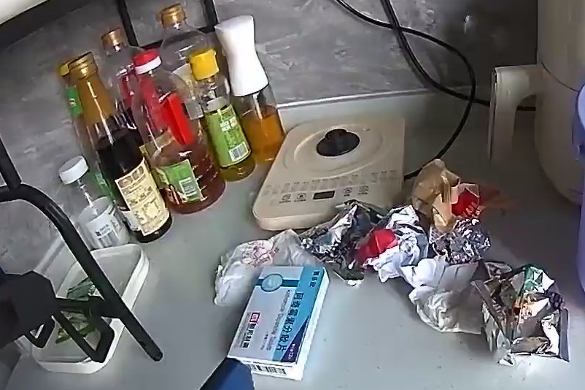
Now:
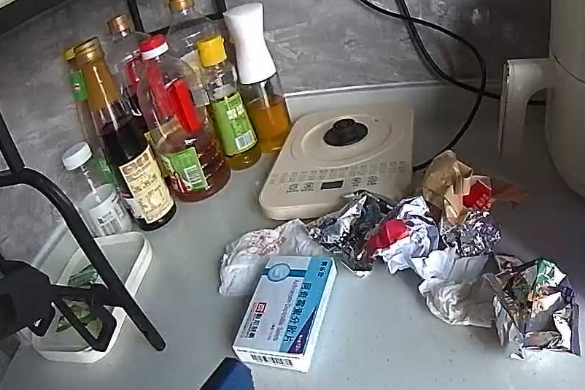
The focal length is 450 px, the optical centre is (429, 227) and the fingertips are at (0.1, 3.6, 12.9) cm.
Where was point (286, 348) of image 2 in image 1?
[279, 356]
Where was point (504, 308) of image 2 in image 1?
[492, 315]
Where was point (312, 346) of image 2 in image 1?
[305, 355]
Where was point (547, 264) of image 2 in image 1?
[535, 270]
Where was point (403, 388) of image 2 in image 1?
out of view
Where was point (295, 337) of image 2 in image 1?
[288, 346]
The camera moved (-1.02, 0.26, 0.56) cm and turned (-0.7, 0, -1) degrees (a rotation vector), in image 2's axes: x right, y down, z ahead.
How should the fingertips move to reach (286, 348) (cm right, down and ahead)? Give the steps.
In image 1: (279, 356)
Lens distortion: too large to triangulate
Depth ≈ 34.6 cm
Right of the camera ≈ -11.7 cm
Down from the camera ≈ 9.9 cm
Offset = (right, down, depth) - fingertips = (-11.7, 9.9, 34.6) - (0.1, 3.6, 12.9) = (-11.8, 6.3, 21.7) cm
If I closed now, would that point be between the fingertips? no
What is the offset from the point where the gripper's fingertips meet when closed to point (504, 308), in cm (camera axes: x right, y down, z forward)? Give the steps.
In image 1: (492, 315)
Lens distortion: small
With the camera's turn undone = (492, 315) rotated by (0.7, 0, 1) degrees = (490, 310)
Parallax in x = 490 - 504 = -14 px
Pixels from centre = 490 - 429 = 61 px
Depth = (focal length * move right - pixels from centre * move ahead) / parallax = (450 * (-1.02) - 61 * 0.56) / (-14) = (-459 - 34.16) / (-14) = -493.16 / (-14) = 35.2 cm
Right of the camera ≈ 6.0 cm
Down from the camera ≈ 6.5 cm
Offset = (right, down, depth) - fingertips = (6.0, 6.5, 35.2) - (0.1, 3.6, 12.9) = (5.9, 2.9, 22.3) cm
If I closed now, would that point be between the fingertips? no
